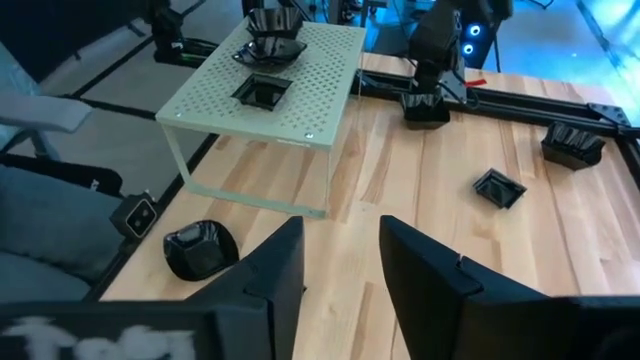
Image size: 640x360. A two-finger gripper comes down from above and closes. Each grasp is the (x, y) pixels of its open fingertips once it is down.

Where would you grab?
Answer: [[473, 177], [521, 206]]

